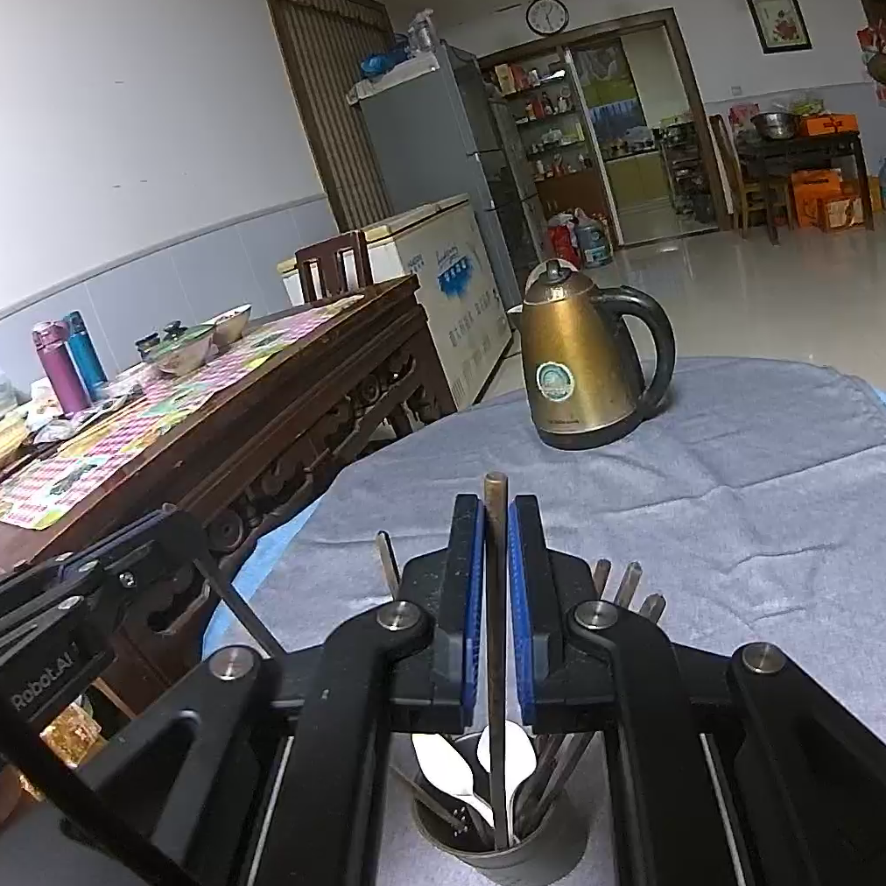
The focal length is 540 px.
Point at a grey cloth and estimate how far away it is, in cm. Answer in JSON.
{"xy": [778, 504], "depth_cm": 46.8}
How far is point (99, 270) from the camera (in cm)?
136.8
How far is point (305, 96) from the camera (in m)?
2.54
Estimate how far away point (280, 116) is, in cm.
234.6
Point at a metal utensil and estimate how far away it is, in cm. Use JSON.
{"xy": [521, 762], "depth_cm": 21.7}
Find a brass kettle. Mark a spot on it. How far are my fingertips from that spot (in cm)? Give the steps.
Where the fingertips would meet: pixel (493, 518), depth ≈ 12.9 cm
Brass kettle: pixel (589, 394), depth ≈ 66.9 cm
Forward = object depth − fingertip depth = 66.9 − 12.9 = 54.0 cm
Right of the fingertips ≈ 12.5 cm
Down from the fingertips ≈ -0.6 cm
Straight-line distance = √(forward² + right² + down²) = √(54.0² + 12.5² + (-0.6)²) = 55.4 cm
